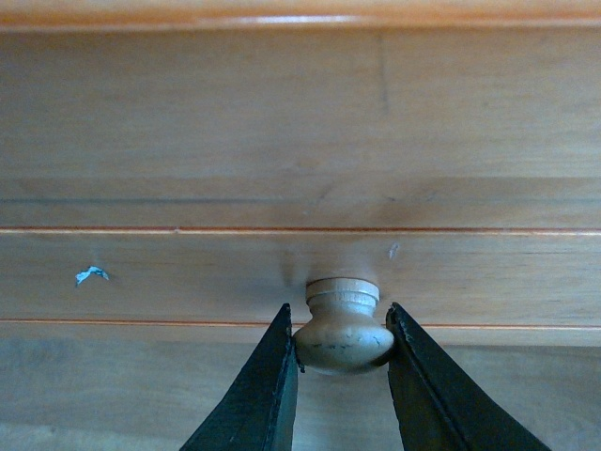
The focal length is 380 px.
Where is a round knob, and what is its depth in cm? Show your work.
Pixel: (343, 340)
Edge pixels: (343, 278), (343, 373)
Size in pixels = 373 - 278 = 95 px
Real size ≈ 2.1 cm
Distance = focal length * real size / size in pixels = 380 * 2.1 / 95 = 8.4 cm
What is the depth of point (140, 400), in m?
0.385
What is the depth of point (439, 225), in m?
0.066
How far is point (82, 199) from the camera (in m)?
0.062
